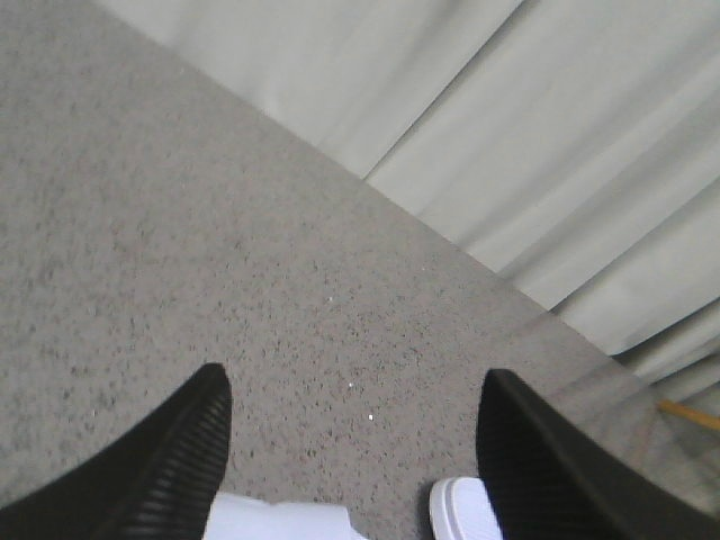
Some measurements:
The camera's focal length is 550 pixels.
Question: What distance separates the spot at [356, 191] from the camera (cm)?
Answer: 61.5 cm

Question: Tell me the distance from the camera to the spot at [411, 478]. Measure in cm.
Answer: 39.0 cm

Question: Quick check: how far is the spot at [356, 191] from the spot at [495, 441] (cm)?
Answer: 52.2 cm

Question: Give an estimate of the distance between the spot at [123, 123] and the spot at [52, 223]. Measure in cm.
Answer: 12.3 cm

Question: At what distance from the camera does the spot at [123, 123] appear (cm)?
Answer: 41.0 cm

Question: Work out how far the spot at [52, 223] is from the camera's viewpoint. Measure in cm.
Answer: 31.4 cm

